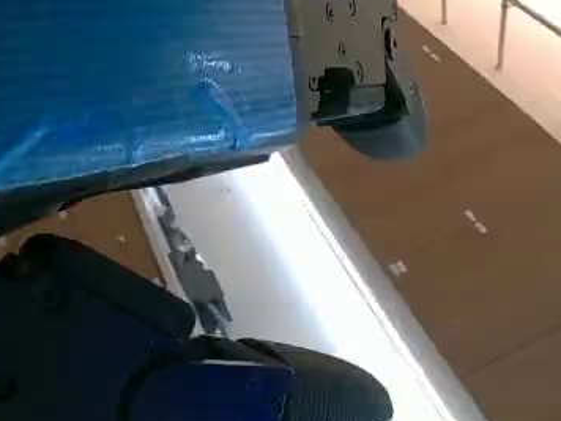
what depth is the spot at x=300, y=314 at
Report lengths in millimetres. 2337
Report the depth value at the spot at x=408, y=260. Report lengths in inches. 87.6
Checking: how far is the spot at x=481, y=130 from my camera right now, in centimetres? 258.0
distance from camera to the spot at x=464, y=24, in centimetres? 349.5
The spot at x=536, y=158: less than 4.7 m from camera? yes
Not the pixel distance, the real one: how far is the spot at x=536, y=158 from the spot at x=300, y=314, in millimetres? 1119
